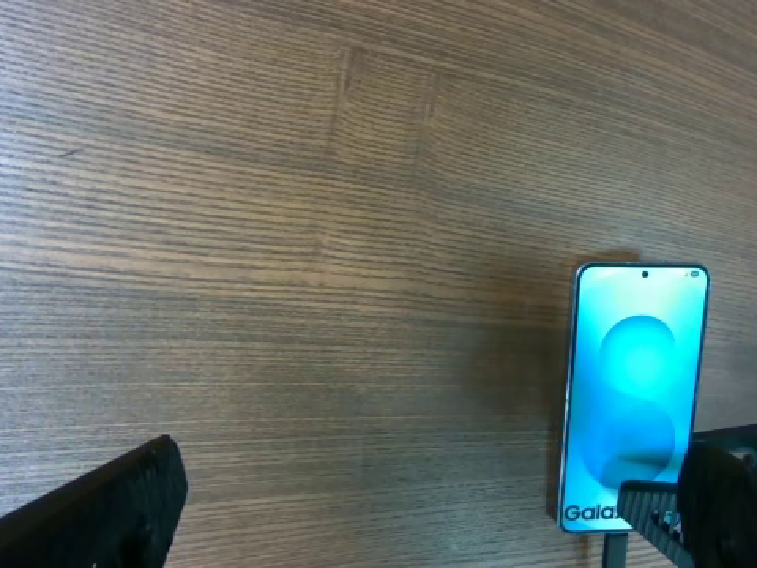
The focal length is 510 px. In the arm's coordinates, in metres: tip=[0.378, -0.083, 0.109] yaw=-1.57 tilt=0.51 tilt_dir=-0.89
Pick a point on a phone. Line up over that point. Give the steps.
Phone: pixel (639, 306)
Spot straight below the gripper: (315, 326)
Gap right in the image: about 0.153 m
Gap up in the image: about 0.001 m
Image right, in the arm's axes = (cos(yaw), sin(yaw)) = (cos(-1.57), sin(-1.57)) = (0.001, -1.000)
Image up, in the arm's axes = (-sin(yaw), cos(yaw)) = (1.000, 0.001)
Move = gap right * image right + gap up * image up = 0.153 * (0.001, -1.000) + 0.001 * (1.000, 0.001) = (0.001, -0.153) m
Target = tip + move = (0.378, -0.083) + (0.001, -0.153) = (0.379, -0.236) m
Length of the move = sqrt(0.001^2 + (-0.153)^2) = 0.153 m
Lined up before the move (within 0.02 m)? 0.153 >= 0.02, so no
